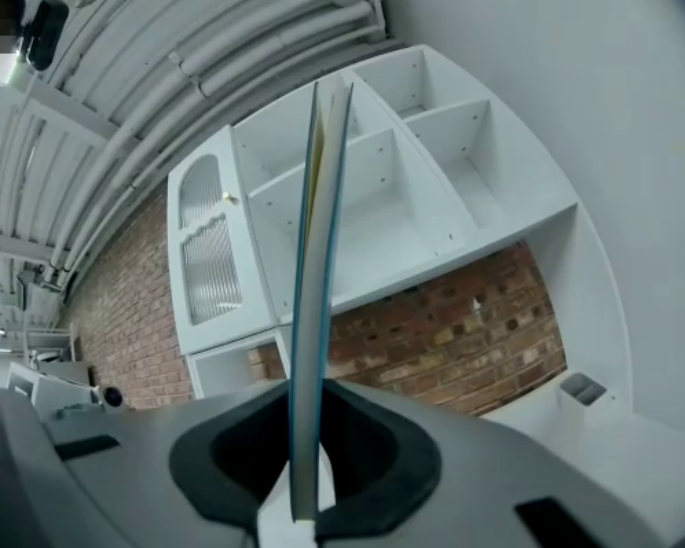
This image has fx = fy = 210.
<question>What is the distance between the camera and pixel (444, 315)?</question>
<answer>Pixel (444, 315) sits about 0.609 m away.</answer>
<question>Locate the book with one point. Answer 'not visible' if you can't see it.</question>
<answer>(317, 276)</answer>
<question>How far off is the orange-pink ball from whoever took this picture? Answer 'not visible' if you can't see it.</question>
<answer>not visible</answer>
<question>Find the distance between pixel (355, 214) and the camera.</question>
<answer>0.660 m.</answer>
